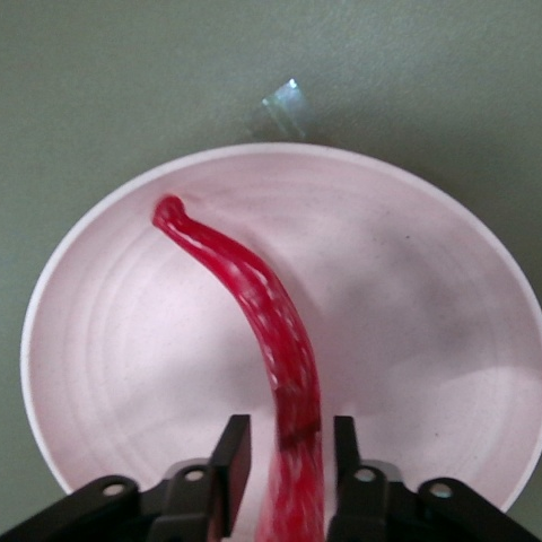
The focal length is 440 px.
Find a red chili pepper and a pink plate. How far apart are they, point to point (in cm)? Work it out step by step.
Red chili pepper: at (290, 514), depth ≈ 17.3 cm
Pink plate: at (421, 315), depth ≈ 17.4 cm
Gap in the image plane ≈ 9.5 cm
Depth gap = 17.4 − 17.3 = 0.1 cm
Straight-line distance = √(gap in the image plane² + depth gap²) = √(9.5² + 0.1²) = 9.5 cm
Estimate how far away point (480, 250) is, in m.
0.147
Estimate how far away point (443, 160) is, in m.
0.159
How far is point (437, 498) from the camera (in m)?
0.105
